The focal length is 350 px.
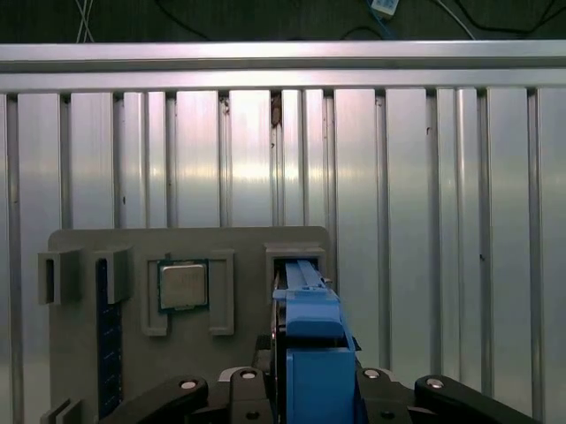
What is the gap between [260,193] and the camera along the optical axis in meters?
0.267

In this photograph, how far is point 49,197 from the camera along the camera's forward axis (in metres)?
0.264

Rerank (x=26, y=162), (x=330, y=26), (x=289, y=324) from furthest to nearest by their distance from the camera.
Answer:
(x=330, y=26)
(x=26, y=162)
(x=289, y=324)

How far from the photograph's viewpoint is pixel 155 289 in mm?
246

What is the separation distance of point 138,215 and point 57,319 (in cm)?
9.5

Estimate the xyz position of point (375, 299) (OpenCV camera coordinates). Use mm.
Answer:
(72, 64, 268)

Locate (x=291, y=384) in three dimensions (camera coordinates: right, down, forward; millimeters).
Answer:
(3, 53, 109)

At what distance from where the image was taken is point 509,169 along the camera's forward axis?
0.893 feet

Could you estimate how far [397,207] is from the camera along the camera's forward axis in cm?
27.0

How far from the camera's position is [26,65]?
26.3cm

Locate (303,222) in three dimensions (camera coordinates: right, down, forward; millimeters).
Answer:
(17, 5, 269)

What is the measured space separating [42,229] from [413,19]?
1229 millimetres

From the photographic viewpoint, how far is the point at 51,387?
10.02 inches

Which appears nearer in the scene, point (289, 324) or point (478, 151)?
point (289, 324)

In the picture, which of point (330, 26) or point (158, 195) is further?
point (330, 26)

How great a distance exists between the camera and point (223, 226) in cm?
26.7

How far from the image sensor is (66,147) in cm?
26.7

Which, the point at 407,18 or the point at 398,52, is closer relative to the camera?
the point at 398,52

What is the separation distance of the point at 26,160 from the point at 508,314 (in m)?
0.391

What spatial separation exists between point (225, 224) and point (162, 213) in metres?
0.049

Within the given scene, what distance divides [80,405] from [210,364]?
0.324ft

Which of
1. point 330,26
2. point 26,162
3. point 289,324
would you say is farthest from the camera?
point 330,26

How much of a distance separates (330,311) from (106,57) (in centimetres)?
25.8
